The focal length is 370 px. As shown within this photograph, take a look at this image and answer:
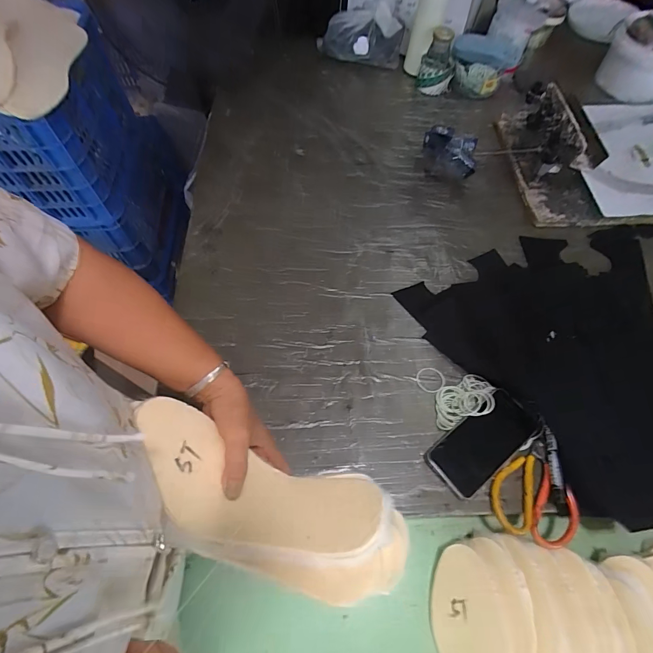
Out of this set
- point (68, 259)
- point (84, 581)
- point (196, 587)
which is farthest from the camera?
point (196, 587)

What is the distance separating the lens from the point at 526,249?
71.1cm

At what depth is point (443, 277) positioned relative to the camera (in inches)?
25.99

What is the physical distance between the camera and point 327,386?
55.9 cm

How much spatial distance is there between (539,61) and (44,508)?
129.0 cm

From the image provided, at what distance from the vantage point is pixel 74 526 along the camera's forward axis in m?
0.202

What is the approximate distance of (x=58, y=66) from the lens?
0.781 m

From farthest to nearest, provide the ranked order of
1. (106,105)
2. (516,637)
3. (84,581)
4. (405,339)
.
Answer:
(106,105) → (405,339) → (516,637) → (84,581)

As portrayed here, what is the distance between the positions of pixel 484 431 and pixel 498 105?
32.68 inches

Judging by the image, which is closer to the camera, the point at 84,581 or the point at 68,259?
the point at 84,581

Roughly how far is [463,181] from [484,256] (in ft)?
0.589

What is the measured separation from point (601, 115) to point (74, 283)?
3.632 ft

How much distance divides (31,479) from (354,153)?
31.25 inches

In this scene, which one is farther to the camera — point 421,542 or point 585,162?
point 585,162

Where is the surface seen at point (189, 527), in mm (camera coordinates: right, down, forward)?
(-118, 173, 319)

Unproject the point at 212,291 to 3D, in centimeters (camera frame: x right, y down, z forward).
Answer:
(-19.5, -6.0, 63.0)

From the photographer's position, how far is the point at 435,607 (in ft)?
1.479

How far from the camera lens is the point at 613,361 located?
0.545 m

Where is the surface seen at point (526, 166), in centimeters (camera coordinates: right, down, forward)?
(41.8, -33.6, 77.3)

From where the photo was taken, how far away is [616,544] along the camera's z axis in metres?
0.507

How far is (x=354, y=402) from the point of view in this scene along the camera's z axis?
545 mm

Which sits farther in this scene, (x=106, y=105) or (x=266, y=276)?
(x=106, y=105)

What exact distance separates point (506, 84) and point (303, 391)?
93.0 centimetres
